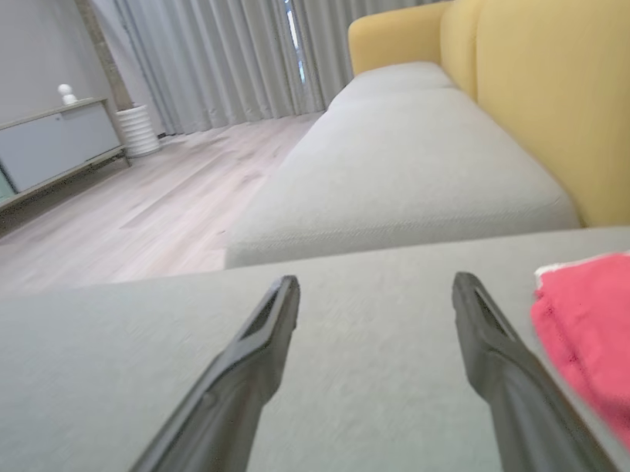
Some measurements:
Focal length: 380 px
I'd like the distance from the camera to the spot at (329, 222). Answer in cm.
Answer:
57.7 cm.
So how far away from us is the spot at (263, 381) in this picture? Answer in cm.
Answer:
8.2 cm.
distance the spot at (263, 381) and the spot at (42, 235)
Answer in cm.
Answer:
233.2 cm.
Which object, the spot at (49, 389) or the spot at (601, 166), has more distance to the camera?
Answer:
The spot at (601, 166).
I want to know how far the spot at (542, 8) is from the camera. Answer in cm.
Answer:
65.8 cm.
Is it the spot at (42, 235) or the spot at (442, 470) that's farther from the camera?
Answer:
The spot at (42, 235).
